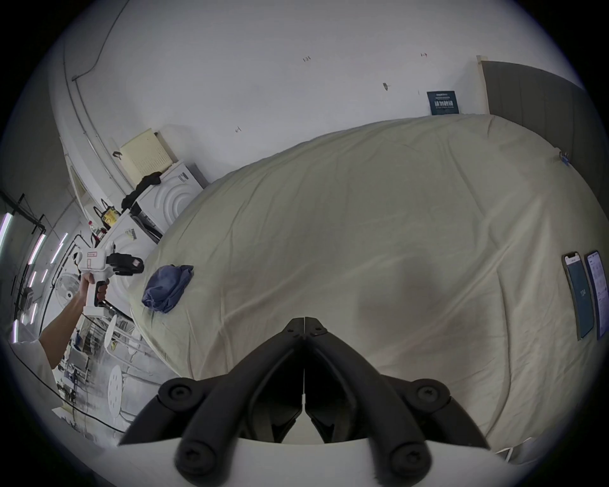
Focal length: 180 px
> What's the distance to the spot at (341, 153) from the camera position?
Approximately 560 millimetres
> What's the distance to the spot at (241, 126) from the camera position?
Approximately 1021 millimetres
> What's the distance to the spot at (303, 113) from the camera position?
Approximately 877 millimetres
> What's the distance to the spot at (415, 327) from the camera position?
Approximately 167 millimetres
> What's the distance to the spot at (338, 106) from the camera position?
Approximately 796 millimetres
